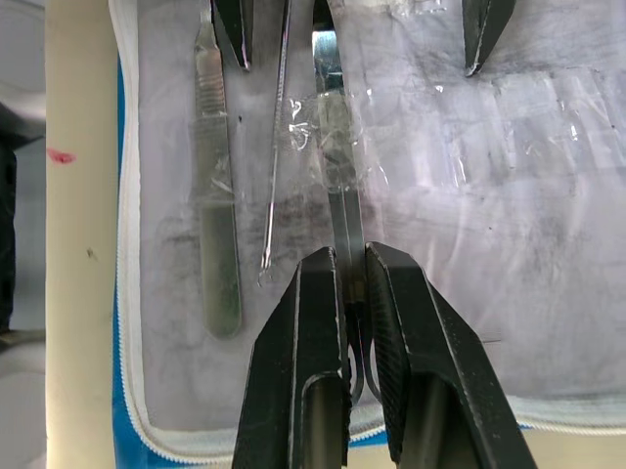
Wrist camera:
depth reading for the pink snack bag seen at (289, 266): pink snack bag not visible
pixel of the flat scalpel-like handle: (217, 195)
flat steel instrument position in the image: (334, 146)
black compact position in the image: not in this picture
the thin probe seen at (277, 127) depth (from camera): 5 inches
camera range to the surface at (78, 41): 5 inches
range the surface at (517, 264) to the surface at (349, 227): 2 inches
